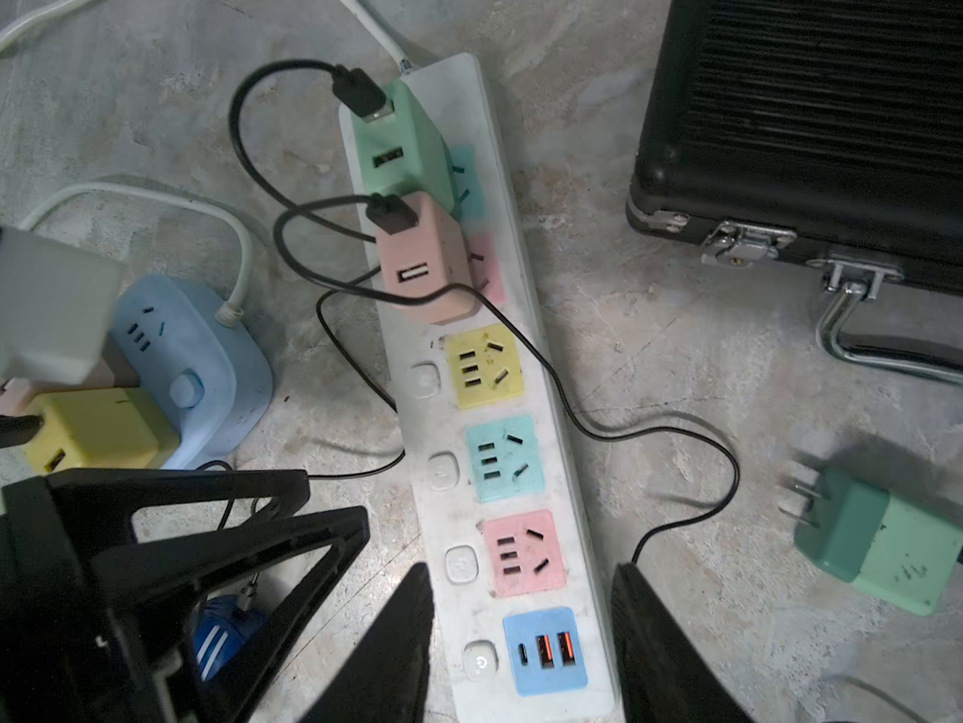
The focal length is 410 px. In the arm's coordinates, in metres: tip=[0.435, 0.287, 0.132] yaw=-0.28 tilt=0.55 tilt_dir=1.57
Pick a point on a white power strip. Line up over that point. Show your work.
White power strip: at (427, 425)
Spot straight below the gripper: (550, 490)
Gap right in the image: about -0.060 m
Gap up in the image: about 0.027 m
Image right, in the arm's axes = (cos(yaw), sin(yaw)) = (cos(-0.28), sin(-0.28)) = (0.961, -0.276)
Image up, in the arm's axes = (-sin(yaw), cos(yaw)) = (0.276, 0.961)
Move = gap right * image right + gap up * image up = -0.060 * (0.961, -0.276) + 0.027 * (0.276, 0.961) = (-0.050, 0.043) m
Target = tip + move = (0.435, 0.287) + (-0.050, 0.043) = (0.385, 0.330) m
Length of the move = sqrt((-0.050)^2 + 0.043^2) = 0.066 m
Lined up before moving (within 0.02 m)? 0.066 >= 0.02, so no
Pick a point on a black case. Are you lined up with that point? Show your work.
Black case: at (865, 125)
Spot straight below the gripper: (550, 490)
Gap right in the image: about 0.112 m
Gap up in the image: about 0.130 m
Image right, in the arm's axes = (cos(yaw), sin(yaw)) = (cos(-0.28), sin(-0.28)) = (0.961, -0.276)
Image up, in the arm's axes = (-sin(yaw), cos(yaw)) = (0.276, 0.961)
Move = gap right * image right + gap up * image up = 0.112 * (0.961, -0.276) + 0.130 * (0.276, 0.961) = (0.144, 0.094) m
Target = tip + move = (0.435, 0.287) + (0.144, 0.094) = (0.579, 0.381) m
Length of the move = sqrt(0.144^2 + 0.094^2) = 0.172 m
Lined up (within 0.02 m)? 0.172 >= 0.02, so no
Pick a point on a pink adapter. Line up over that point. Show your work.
Pink adapter: at (427, 262)
Spot straight below the gripper: (550, 490)
Gap right in the image: about -0.043 m
Gap up in the image: about 0.087 m
Image right, in the arm's axes = (cos(yaw), sin(yaw)) = (cos(-0.28), sin(-0.28)) = (0.961, -0.276)
Image up, in the arm's axes = (-sin(yaw), cos(yaw)) = (0.276, 0.961)
Move = gap right * image right + gap up * image up = -0.043 * (0.961, -0.276) + 0.087 * (0.276, 0.961) = (-0.017, 0.095) m
Target = tip + move = (0.435, 0.287) + (-0.017, 0.095) = (0.418, 0.382) m
Length of the move = sqrt((-0.017)^2 + 0.095^2) = 0.097 m
Lined up before moving (within 0.02 m)? 0.097 >= 0.02, so no
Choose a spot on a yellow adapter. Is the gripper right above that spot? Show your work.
Yellow adapter: at (96, 431)
Spot straight below the gripper: (550, 490)
Gap right in the image: about -0.211 m
Gap up in the image: about 0.022 m
Image right, in the arm's axes = (cos(yaw), sin(yaw)) = (cos(-0.28), sin(-0.28)) = (0.961, -0.276)
Image up, in the arm's axes = (-sin(yaw), cos(yaw)) = (0.276, 0.961)
Move = gap right * image right + gap up * image up = -0.211 * (0.961, -0.276) + 0.022 * (0.276, 0.961) = (-0.197, 0.079) m
Target = tip + move = (0.435, 0.287) + (-0.197, 0.079) = (0.238, 0.366) m
Length of the move = sqrt((-0.197)^2 + 0.079^2) = 0.212 m
Lined up (within 0.02 m)? 0.212 >= 0.02, so no
